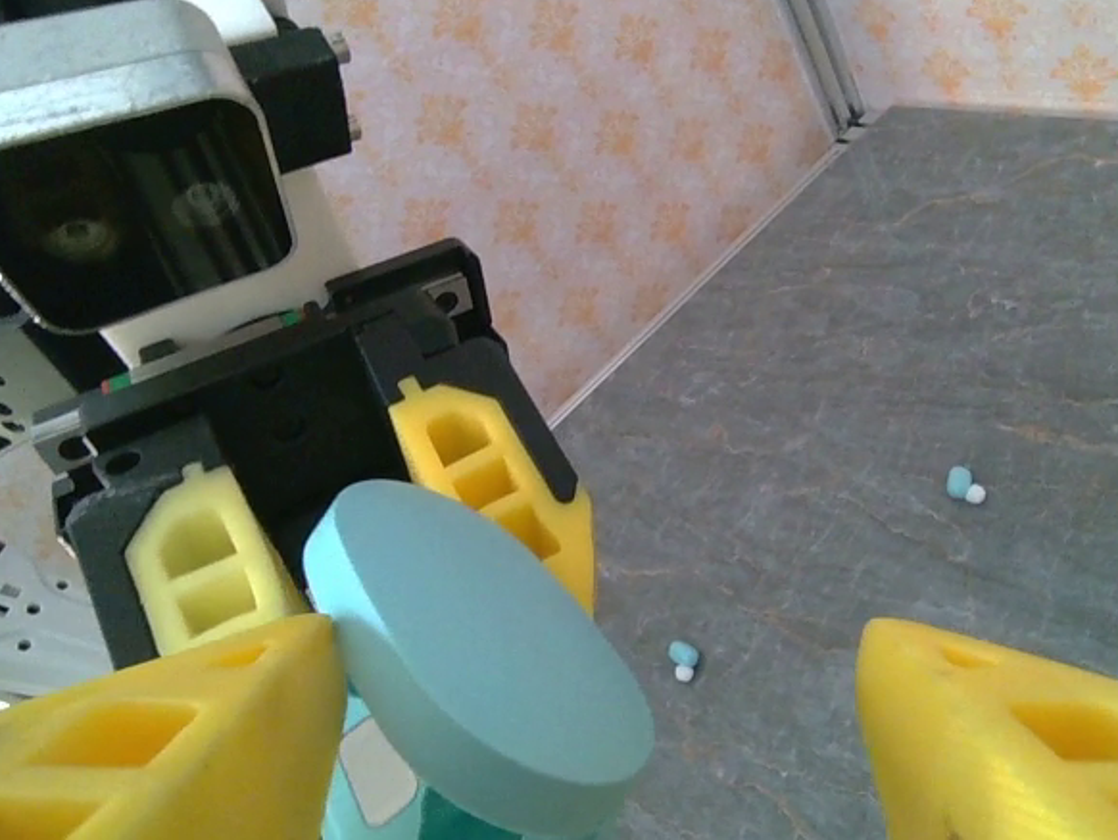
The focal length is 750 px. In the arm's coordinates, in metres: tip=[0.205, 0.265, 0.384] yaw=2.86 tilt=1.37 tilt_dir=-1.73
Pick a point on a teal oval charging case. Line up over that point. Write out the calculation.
Teal oval charging case: at (481, 667)
Where the gripper would land: (653, 699)
Offset right in the picture ≈ -0.013 m
Offset up in the picture ≈ -0.002 m
Picture right, in the arm's axes = (cos(yaw), sin(yaw)) = (cos(2.86), sin(2.86)) = (-0.961, 0.278)
Picture up, in the arm's axes = (-sin(yaw), cos(yaw)) = (-0.278, -0.961)
Move = offset right × picture right + offset up × picture up = -0.013 × (-0.961, 0.278) + (-0.002) × (-0.278, -0.961) = (0.013, -0.002) m
Target = tip + move = (0.205, 0.265) + (0.013, -0.002) = (0.218, 0.263) m
Length of the move = √(0.013² + (-0.002)²) = 0.013 m
Lined up before the move (within 0.02 m)? 0.013 < 0.02, so yes
